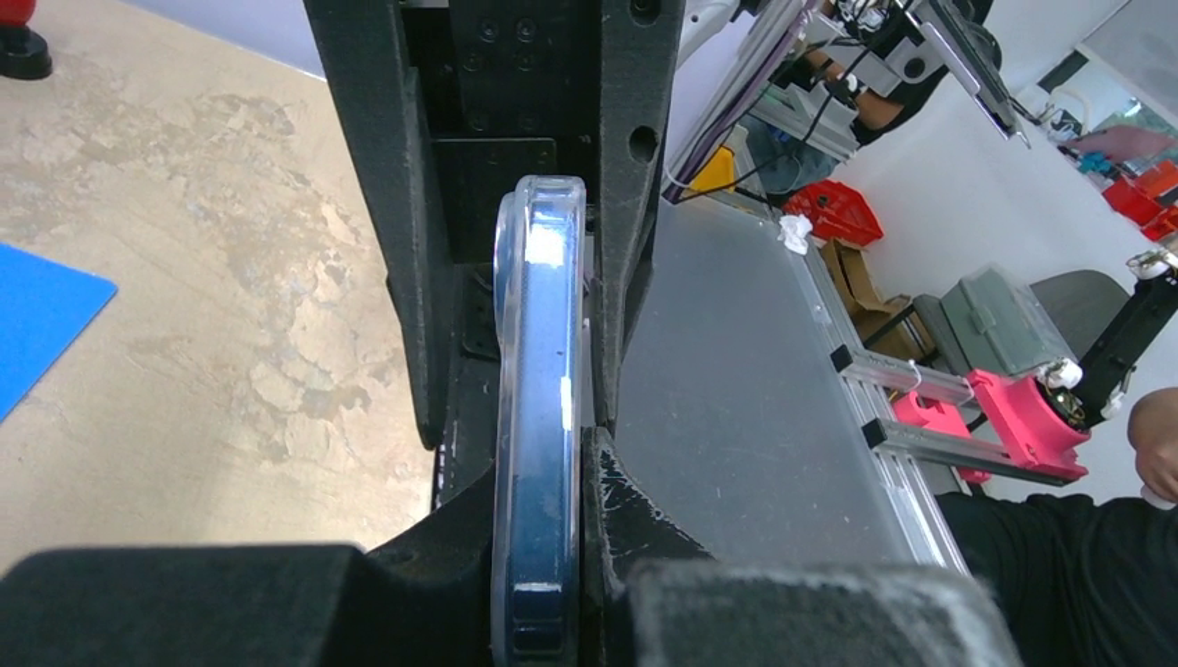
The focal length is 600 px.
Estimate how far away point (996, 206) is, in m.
2.472
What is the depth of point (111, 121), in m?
0.480
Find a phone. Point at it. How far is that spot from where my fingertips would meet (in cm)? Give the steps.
Where the fingertips would meet: at (566, 440), depth ≈ 14.8 cm
Phone: at (542, 391), depth ≈ 7.8 cm
Ahead = object depth − fingertip depth = 7.8 − 14.8 = -7.0 cm
Right of the fingertips ≈ 0.1 cm
Down from the fingertips ≈ -1.8 cm
Total distance = √(ahead² + right² + down²) = √((-7.0)² + 0.1² + (-1.8)²) = 7.2 cm
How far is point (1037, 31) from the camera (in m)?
2.470
